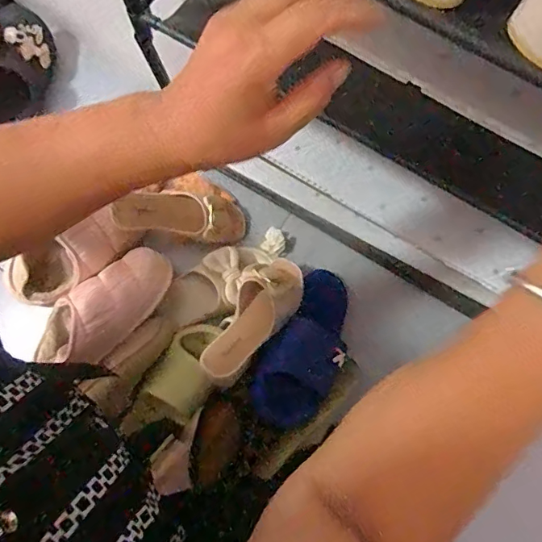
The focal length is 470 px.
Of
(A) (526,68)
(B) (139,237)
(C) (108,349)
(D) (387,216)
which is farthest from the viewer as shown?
(B) (139,237)

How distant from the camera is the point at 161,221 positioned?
80.4 cm

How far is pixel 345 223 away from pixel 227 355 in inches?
11.62

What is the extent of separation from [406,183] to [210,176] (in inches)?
15.41

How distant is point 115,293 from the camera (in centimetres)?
72.2

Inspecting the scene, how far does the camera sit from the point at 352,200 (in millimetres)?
619

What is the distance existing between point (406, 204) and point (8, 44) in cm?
73.9

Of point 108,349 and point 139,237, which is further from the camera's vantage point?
point 139,237

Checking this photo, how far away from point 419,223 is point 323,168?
5.70 inches

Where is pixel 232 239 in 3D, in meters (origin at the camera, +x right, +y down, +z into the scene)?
(-0.067, -0.055, 0.825)

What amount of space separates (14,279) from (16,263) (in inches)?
1.02

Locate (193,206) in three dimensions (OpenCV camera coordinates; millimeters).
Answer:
(-132, -110, 807)

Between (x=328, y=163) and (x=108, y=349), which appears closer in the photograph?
(x=328, y=163)

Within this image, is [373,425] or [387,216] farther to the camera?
[387,216]

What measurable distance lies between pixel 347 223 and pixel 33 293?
525mm

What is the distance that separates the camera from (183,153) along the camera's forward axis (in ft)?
0.884

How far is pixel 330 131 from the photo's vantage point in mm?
640

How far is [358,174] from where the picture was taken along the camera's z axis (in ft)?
2.045

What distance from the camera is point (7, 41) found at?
2.679 ft

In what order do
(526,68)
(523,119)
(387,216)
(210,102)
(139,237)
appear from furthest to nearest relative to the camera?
(139,237), (387,216), (523,119), (526,68), (210,102)

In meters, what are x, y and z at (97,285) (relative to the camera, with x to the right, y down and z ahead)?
(-0.275, 0.022, 0.743)

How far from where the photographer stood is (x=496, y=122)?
46.0 cm

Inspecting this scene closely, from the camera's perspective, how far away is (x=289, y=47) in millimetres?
234
